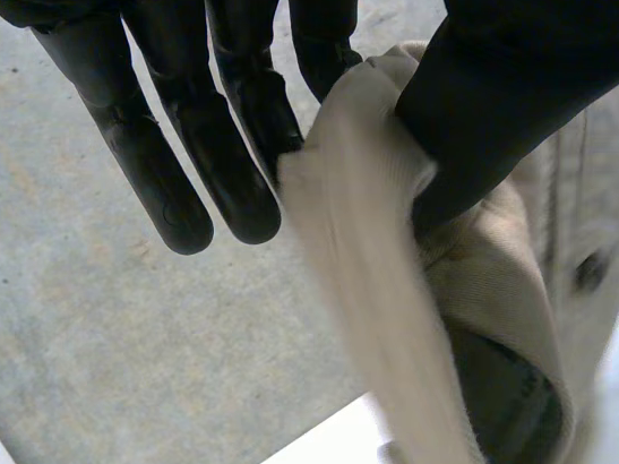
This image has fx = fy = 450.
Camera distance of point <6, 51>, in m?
0.678

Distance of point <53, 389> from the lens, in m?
0.676

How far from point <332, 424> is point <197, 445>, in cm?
22.5

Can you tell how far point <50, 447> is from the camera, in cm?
67.2

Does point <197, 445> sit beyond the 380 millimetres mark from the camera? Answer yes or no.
Yes.

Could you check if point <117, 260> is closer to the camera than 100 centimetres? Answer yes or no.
Yes.

